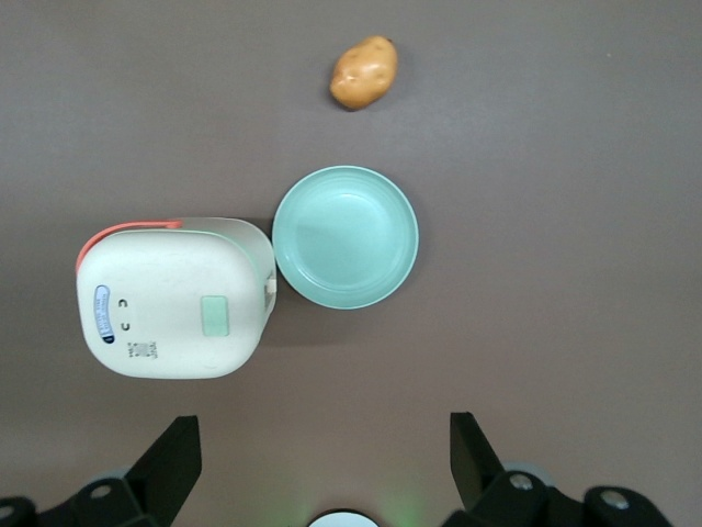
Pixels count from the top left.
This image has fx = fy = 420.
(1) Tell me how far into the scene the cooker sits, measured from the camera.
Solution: 16.8in
